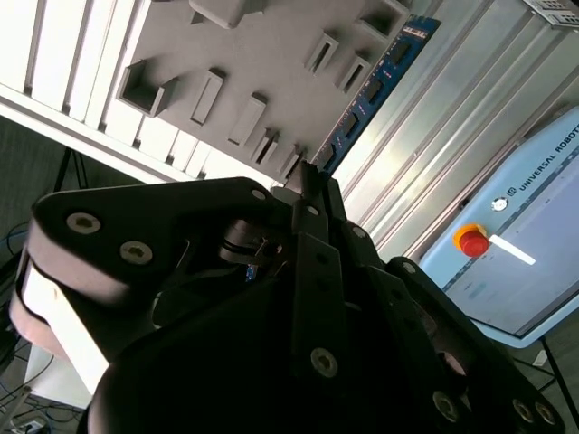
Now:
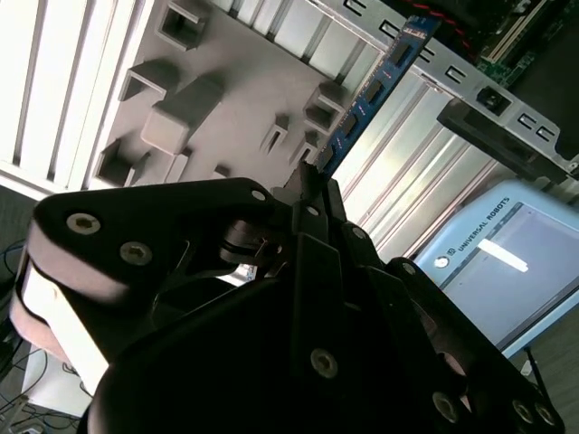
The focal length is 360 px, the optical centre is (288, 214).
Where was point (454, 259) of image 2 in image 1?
[514, 201]
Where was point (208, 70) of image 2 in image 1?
out of view
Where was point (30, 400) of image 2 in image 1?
[32, 392]
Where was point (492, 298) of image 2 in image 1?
[549, 250]
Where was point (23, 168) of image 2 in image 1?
[35, 99]
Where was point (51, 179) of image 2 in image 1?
[66, 112]
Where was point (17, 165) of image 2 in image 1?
[29, 95]
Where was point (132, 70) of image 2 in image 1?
out of view
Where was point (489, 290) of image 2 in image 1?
[547, 240]
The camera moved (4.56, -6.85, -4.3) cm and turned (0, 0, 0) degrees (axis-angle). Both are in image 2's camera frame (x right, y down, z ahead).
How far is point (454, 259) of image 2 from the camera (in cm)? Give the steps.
Match in image 1: (514, 201)
Lens distortion: small
Without the rotation = (514, 201) rotated by (0, 0, 0) degrees = (514, 201)
Shift in x = 514 - 454 = 60 px
Pixels from centre = 514 - 288 = 226 px
Depth = (focal length * move right - pixels from centre * move ahead) / shift = (360 * 4.56 - 226 * (-4.3)) / 60 = (1641.6 - (-971.8)) / 60 = 2613.4 / 60 = 43.6 cm
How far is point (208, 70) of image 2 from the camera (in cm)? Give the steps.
Match in image 1: out of view, so can't triangulate
Depth by eye: about 35.3 cm
